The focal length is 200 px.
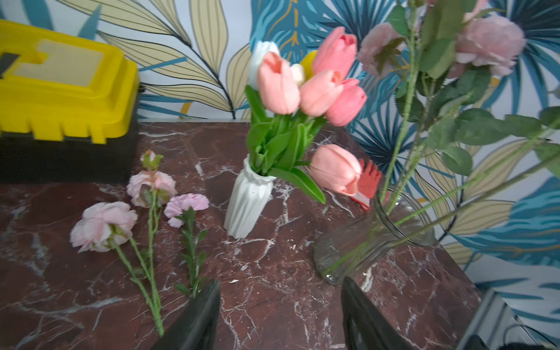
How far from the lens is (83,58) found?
0.29m

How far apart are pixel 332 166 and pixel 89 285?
372 millimetres

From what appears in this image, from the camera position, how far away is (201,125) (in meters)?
0.56

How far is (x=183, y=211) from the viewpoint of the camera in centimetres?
35.8

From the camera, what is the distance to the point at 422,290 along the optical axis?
19.35 inches

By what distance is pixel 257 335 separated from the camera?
316 mm

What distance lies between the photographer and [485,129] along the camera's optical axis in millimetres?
232

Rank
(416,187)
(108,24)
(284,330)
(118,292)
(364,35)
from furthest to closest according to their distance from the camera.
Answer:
(416,187), (364,35), (108,24), (284,330), (118,292)

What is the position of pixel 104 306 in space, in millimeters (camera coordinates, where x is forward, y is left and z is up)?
(274, 246, -174)

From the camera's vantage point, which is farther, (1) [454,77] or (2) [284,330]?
(2) [284,330]

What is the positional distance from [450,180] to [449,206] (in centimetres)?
8.1

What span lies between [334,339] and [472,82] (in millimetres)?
426

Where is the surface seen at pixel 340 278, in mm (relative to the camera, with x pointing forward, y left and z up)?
(381, -118, -190)

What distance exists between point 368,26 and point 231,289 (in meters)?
0.80

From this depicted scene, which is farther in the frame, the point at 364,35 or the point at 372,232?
the point at 364,35

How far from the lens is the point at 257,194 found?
0.30 meters

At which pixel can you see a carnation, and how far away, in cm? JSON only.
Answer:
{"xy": [186, 204], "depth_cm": 34.8}

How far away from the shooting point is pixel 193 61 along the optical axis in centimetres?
48.0
